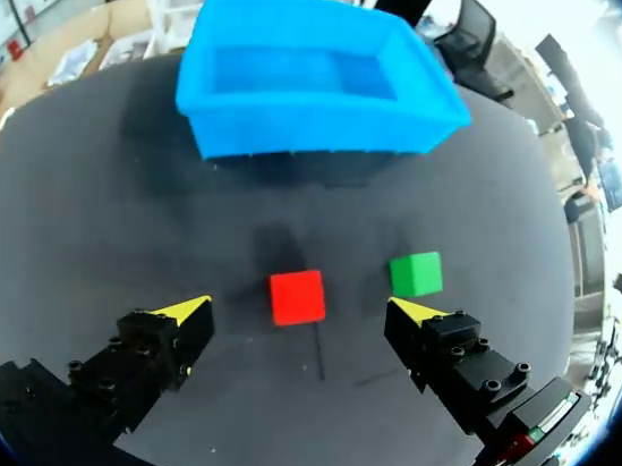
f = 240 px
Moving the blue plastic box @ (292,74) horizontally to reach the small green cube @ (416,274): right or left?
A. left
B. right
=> B
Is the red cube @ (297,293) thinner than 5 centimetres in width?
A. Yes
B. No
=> A
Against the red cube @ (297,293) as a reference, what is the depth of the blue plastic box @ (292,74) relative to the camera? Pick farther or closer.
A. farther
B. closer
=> A
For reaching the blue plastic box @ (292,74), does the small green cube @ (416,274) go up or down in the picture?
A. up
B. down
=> A
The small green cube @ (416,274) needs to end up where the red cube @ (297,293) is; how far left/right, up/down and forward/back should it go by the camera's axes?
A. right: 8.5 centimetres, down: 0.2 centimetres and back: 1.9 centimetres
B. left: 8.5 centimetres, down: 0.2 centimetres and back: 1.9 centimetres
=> B
